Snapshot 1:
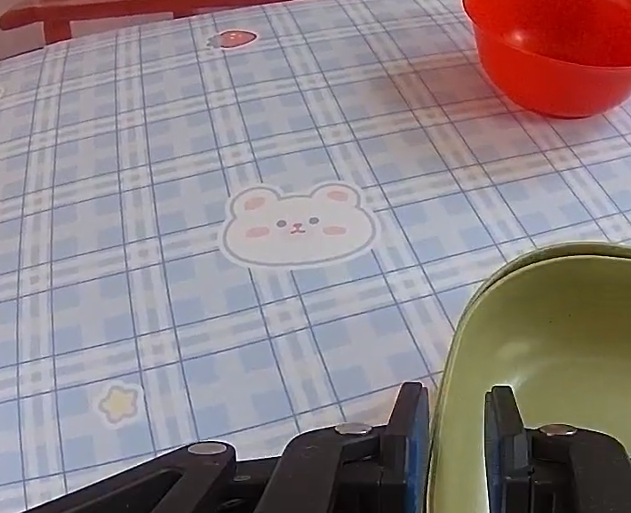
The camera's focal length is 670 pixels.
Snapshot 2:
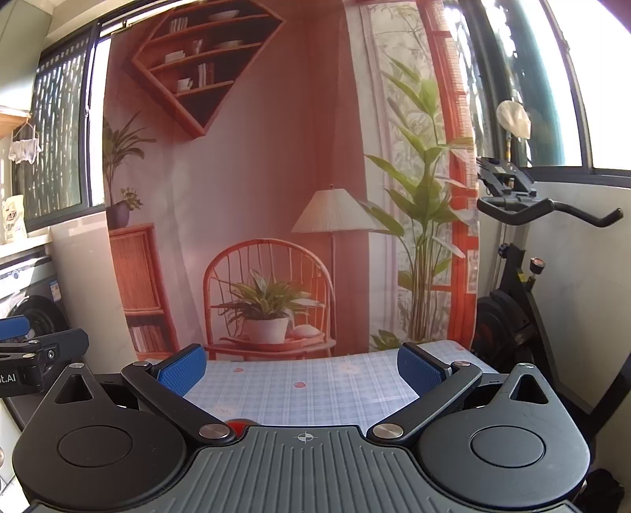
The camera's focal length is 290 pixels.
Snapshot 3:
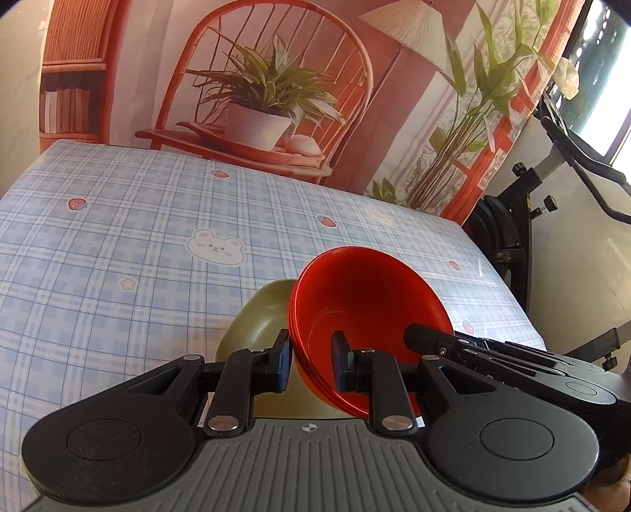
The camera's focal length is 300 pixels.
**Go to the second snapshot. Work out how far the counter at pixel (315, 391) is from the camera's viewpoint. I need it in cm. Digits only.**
63.6

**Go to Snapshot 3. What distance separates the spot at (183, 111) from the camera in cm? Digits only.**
50.2

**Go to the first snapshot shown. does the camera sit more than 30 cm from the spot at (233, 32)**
yes

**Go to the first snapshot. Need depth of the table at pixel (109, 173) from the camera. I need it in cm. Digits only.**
31.9

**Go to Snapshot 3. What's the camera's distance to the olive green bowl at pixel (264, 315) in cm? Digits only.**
22.6

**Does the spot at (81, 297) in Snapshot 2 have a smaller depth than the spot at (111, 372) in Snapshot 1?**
no

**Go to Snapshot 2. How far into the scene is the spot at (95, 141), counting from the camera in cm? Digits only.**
116.9

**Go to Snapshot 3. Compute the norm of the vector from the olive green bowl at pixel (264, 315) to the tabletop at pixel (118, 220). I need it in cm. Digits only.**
21.0

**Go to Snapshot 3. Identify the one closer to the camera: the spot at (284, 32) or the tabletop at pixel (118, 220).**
tabletop at pixel (118, 220)

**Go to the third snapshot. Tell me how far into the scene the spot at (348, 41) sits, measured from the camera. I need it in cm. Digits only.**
45.4

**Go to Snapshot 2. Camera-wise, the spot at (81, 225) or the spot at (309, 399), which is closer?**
spot at (309, 399)

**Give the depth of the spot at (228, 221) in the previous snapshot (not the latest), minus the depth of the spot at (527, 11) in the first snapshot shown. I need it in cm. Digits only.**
47.0

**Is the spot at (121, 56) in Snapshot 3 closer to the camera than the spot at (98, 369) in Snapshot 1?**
no

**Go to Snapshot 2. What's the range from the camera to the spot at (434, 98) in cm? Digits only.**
73.1

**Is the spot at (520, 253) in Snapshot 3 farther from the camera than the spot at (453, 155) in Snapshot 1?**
yes

